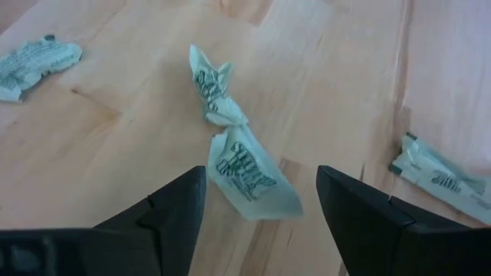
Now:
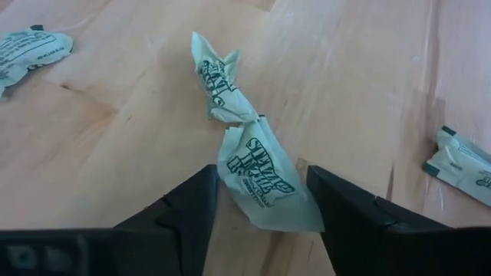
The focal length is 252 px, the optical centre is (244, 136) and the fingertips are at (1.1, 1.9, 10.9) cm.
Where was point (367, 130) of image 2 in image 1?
[342, 134]
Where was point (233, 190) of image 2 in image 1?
[224, 188]
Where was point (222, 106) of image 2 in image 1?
[215, 111]
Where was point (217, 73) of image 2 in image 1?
[212, 82]
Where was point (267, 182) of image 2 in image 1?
[252, 179]
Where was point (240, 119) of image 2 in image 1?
[231, 123]
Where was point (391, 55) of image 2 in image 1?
[366, 69]
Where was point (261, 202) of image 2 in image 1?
[248, 196]
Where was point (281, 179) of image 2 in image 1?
[264, 175]
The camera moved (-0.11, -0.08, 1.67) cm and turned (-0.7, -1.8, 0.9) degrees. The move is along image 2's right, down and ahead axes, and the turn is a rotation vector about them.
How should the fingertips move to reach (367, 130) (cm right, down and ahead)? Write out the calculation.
Match in image 1: (342, 134)
Lens distortion: small
Without the rotation = (342, 134) rotated by (0.7, 1.8, -0.9) degrees = (351, 129)
Disparity in x = 351 − 367 = -16 px
Pixels from centre = 351 − 244 = 107 px
Depth = (focal length × move right − pixels from centre × move ahead) ÷ disparity = (252 × (-0.11) − 107 × 1.67) ÷ (-16) = (-27.72 − 178.69) ÷ (-16) = -206.41 ÷ (-16) = 12.9 cm
Right of the camera = (x − centre x) × depth ÷ focal length = (367 − 244) × 12.9 ÷ 252 = 6.3 cm
Down from the camera = (y − centre y) × depth ÷ focal length = (130 − 136) × 12.9 ÷ 252 = -0.3 cm
From the fingertips = (right, down, depth) − fingertips = (6.3, -0.3, 12.9) − (1.1, 1.9, 10.9) = (5.2, -2.2, 2.0) cm
Would the fingertips close on that exact spot? no
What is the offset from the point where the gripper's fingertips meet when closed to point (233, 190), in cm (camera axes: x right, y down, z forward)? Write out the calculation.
Match in image 1: (224, 188)
Lens distortion: small
Without the rotation = (224, 188) rotated by (0.7, 1.8, -0.9) degrees = (233, 185)
Disparity in y = 185 − 190 = -5 px, too small to triangulate
Estimated depth ≈ 10.1 cm
Right of the camera = (x − centre x) × depth ÷ focal length = (233 − 244) × 10.1 ÷ 252 = -0.4 cm
Down from the camera = (y − centre y) × depth ÷ focal length = (190 − 136) × 10.1 ÷ 252 = 2.2 cm
From the fingertips = (right, down, depth) − fingertips = (-0.4, 2.2, 10.1) − (1.1, 1.9, 10.9) = (-1.5, 0.3, -0.8) cm
Would the fingertips close on that exact spot? yes
